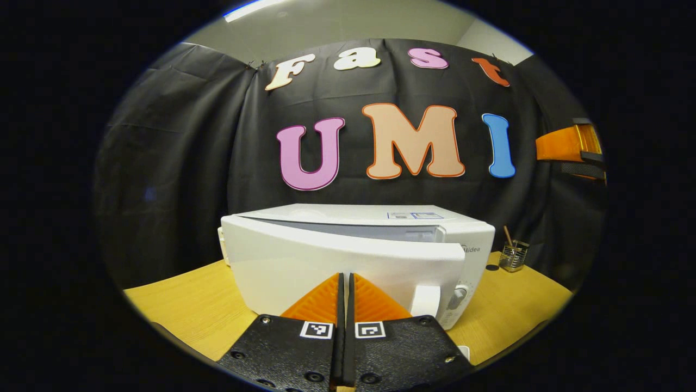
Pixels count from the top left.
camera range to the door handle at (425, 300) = 10.3 cm
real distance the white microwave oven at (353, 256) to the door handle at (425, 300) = 7.3 cm
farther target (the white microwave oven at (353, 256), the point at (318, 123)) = the point at (318, 123)
